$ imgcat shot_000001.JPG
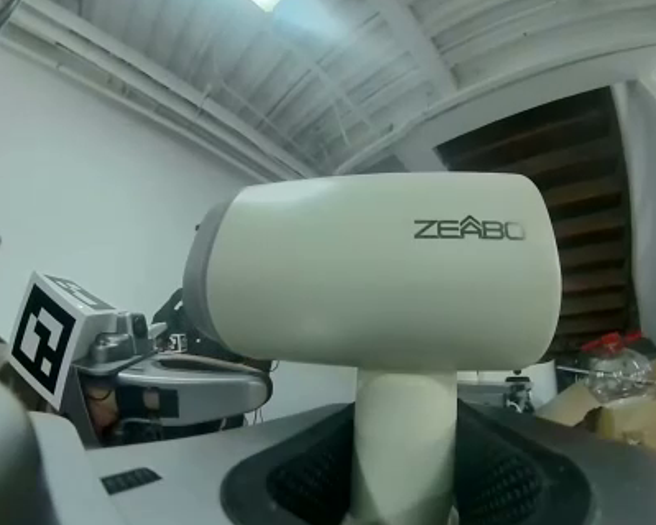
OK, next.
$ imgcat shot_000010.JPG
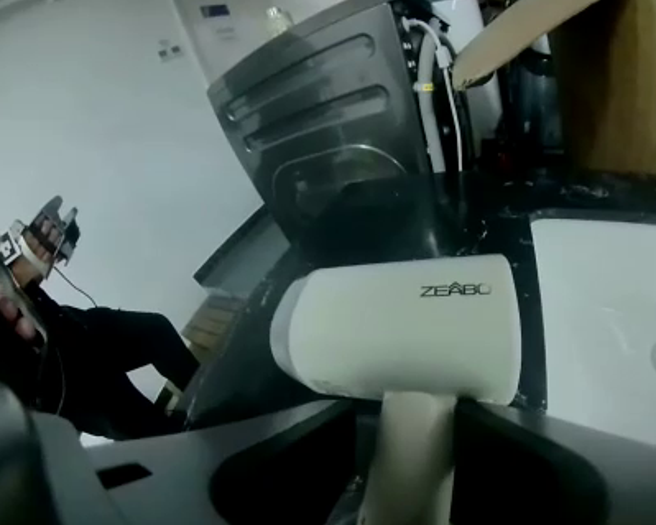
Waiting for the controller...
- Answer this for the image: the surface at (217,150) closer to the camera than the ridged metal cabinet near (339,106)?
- no
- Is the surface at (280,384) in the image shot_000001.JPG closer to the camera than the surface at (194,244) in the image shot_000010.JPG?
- no
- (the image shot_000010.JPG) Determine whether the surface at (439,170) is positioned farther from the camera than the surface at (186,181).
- no
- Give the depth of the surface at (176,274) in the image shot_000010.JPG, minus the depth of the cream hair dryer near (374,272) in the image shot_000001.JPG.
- 157.1 cm
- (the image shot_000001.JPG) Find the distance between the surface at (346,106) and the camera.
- about 170.2 cm
